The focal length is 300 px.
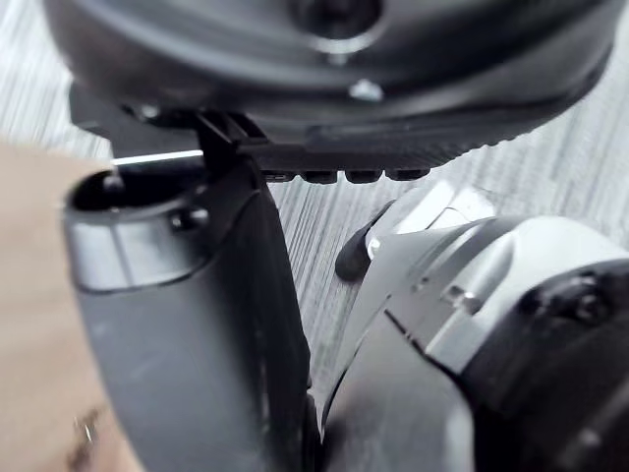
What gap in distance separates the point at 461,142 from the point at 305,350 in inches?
2.31

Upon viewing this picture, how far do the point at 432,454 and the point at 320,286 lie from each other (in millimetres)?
560

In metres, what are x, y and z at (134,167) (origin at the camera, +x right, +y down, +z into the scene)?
(-0.032, -0.012, 0.051)

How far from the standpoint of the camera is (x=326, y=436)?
0.08 metres

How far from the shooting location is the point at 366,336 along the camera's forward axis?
111 mm

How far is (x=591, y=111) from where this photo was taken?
51.6 centimetres

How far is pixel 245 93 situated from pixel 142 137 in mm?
20

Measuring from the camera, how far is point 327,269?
2.009 ft

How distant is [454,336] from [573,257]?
3.3cm

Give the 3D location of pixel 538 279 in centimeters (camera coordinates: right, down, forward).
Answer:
(5.0, 0.9, 6.9)

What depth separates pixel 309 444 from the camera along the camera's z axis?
0.237ft

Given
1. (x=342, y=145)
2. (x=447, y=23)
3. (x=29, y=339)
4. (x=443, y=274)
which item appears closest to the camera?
(x=447, y=23)

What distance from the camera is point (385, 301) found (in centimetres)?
11.5

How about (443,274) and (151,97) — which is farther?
(443,274)

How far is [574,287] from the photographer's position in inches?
2.34

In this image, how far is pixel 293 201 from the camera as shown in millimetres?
613

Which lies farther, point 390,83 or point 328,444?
point 328,444

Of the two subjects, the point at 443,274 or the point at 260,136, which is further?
the point at 443,274

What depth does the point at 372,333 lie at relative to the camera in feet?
0.34

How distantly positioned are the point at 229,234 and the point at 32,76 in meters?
0.86

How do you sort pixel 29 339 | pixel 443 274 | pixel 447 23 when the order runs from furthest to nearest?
pixel 29 339 → pixel 443 274 → pixel 447 23

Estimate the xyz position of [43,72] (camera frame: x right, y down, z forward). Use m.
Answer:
(-0.556, -0.340, 0.585)

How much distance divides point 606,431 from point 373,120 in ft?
0.20
